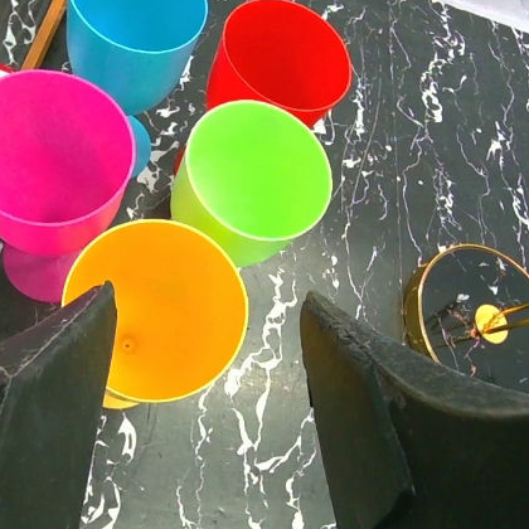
With respect to the gripper, is the pink cup at (45, 153) located on the left or on the right?

left

With respect to the gripper, is the red cup at (284, 58) located on the left or on the right?

right

With respect to the gripper, is the disc at (467, 278) located on the left or on the right?

right

With respect to the gripper, is the green cup at (252, 185) located on the left or on the right?

right

What's the camera depth reading for the pink cup at (45, 153) in centimetres?

roughly 29.1 centimetres

How far past the fingertips, in the pointing direction, is the disc at (467, 278) in centimetres?

roughly 18.6 centimetres

What's the along-axis gap between the gripper tips and the red cup at (284, 58) in centimetres?

roughly 23.7 centimetres

depth from camera for the green cup at (252, 185)
Use centimetres.

roughly 31.8 centimetres

